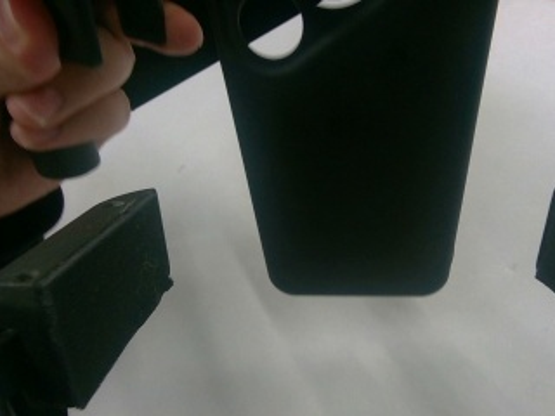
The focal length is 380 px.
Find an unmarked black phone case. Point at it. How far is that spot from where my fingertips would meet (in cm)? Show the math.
Where the fingertips would meet: pixel (355, 229), depth ≈ 11.2 cm
Unmarked black phone case: pixel (354, 110), depth ≈ 11.1 cm
Forward = object depth - fingertip depth = 11.1 - 11.2 = -0.1 cm
Right of the fingertips ≈ 0.0 cm
Down from the fingertips ≈ -3.5 cm
Total distance = √(forward² + right² + down²) = √((-0.1)² + 0.0² + (-3.5)²) = 3.5 cm
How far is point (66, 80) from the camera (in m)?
0.132
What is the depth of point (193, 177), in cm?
32.8
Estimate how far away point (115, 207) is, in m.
0.078
